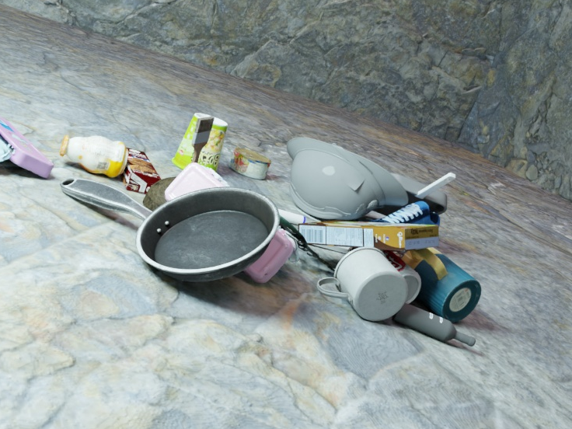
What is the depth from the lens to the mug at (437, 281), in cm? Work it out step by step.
Edge pixels: (402, 256), (472, 311)
True size parallel to the image plane ≈ 13.7 cm
Apparent size = √((472 - 402)² + (311 - 256)²) = 89 px
Focal length ≈ 710 px
Distance from the camera = focal length · true size / apparent size = 710 · 13.7 / 89 = 109.3 cm
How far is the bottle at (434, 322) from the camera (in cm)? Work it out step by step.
Edge pixels: (397, 311), (474, 344)
True size parallel to the image plane ≈ 11.7 cm
Apparent size = √((474 - 397)² + (344 - 311)²) = 84 px
Distance from the camera = focal length · true size / apparent size = 710 · 11.7 / 84 = 98.9 cm
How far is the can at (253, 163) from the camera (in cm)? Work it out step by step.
Edge pixels: (232, 158), (268, 169)
True size parallel to the image plane ≈ 8.3 cm
Apparent size = √((268 - 232)² + (169 - 158)²) = 38 px
Distance from the camera = focal length · true size / apparent size = 710 · 8.3 / 38 = 155.1 cm
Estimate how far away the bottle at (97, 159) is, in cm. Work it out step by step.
Edge pixels: (61, 145), (126, 161)
True size parallel to the image plane ≈ 11.2 cm
Apparent size = √((126 - 61)² + (161 - 145)²) = 67 px
Distance from the camera = focal length · true size / apparent size = 710 · 11.2 / 67 = 118.7 cm
